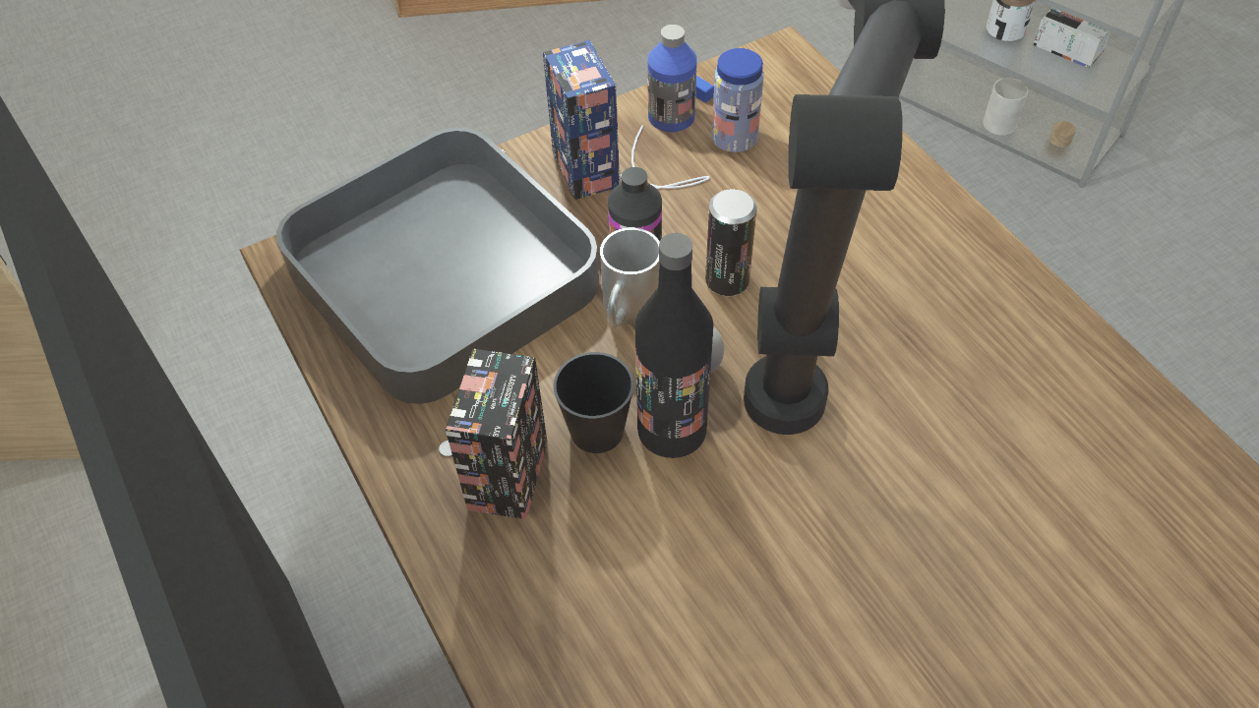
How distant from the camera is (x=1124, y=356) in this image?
1309 millimetres

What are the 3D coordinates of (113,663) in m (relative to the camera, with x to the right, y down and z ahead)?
(-0.881, 0.528, 1.963)

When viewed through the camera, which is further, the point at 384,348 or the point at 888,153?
the point at 384,348

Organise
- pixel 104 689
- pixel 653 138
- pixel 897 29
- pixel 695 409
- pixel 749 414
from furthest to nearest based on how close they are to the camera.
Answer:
pixel 104 689 > pixel 653 138 > pixel 749 414 > pixel 695 409 > pixel 897 29

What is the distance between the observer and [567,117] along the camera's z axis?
1.368 m

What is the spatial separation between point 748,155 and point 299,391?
1175 mm

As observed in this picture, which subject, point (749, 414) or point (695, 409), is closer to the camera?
point (695, 409)

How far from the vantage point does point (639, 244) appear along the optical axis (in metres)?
1.334

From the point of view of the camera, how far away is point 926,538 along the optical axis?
117.8 centimetres

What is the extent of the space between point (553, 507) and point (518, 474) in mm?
94

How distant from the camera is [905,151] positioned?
59.50 inches

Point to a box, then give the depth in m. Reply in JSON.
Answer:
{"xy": [582, 118], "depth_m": 1.368}

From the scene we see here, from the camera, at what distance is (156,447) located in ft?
3.413

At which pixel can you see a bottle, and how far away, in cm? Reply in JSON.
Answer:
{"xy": [672, 82], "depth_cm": 147.3}

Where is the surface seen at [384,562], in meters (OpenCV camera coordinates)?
(-0.441, 0.376, 2.065)

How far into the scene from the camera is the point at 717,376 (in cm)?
130.4

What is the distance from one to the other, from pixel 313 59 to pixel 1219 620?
8.063ft

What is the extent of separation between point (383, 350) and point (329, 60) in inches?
70.45

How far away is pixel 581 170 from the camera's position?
1.434 metres
